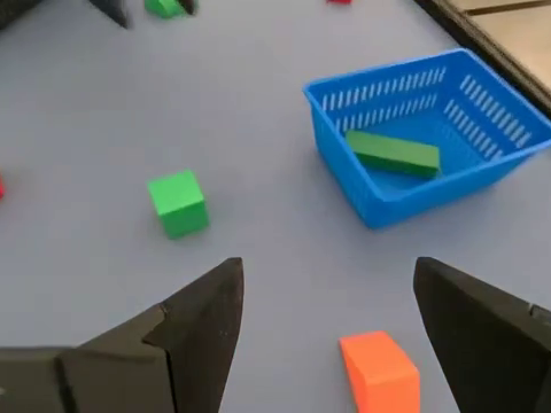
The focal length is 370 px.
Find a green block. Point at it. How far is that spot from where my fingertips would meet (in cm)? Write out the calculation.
Where the fingertips would meet: pixel (329, 271), depth ≈ 10.9 cm
Green block: pixel (175, 191), depth ≈ 23.5 cm
Forward = object depth - fingertip depth = 23.5 - 10.9 = 12.6 cm
Right of the fingertips ≈ -8.6 cm
Down from the fingertips ≈ -2.9 cm
Straight-line distance = √(forward² + right² + down²) = √(12.6² + (-8.6)² + (-2.9)²) = 15.5 cm
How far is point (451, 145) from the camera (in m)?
0.313
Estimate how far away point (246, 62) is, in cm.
36.0
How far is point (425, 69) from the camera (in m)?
0.295
